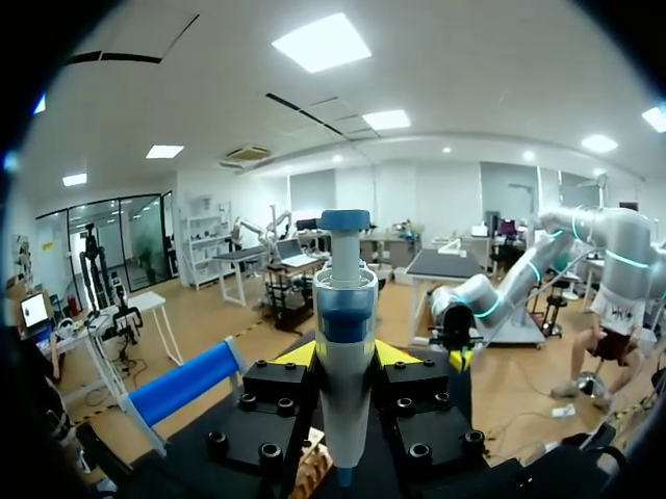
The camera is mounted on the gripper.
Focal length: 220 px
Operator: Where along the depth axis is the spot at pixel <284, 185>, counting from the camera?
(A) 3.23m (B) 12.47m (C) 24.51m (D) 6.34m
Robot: D
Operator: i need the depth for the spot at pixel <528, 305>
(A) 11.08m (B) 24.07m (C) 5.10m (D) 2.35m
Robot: D
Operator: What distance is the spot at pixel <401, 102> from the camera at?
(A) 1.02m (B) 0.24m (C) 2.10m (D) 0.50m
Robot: C
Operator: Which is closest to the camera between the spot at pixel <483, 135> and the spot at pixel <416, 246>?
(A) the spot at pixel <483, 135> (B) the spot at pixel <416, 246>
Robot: A
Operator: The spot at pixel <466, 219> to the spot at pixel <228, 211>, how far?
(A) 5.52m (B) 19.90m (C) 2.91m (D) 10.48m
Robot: A
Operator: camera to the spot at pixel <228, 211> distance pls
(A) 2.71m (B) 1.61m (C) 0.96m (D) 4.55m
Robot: D
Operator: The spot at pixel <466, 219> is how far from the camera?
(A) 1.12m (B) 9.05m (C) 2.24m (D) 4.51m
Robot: D
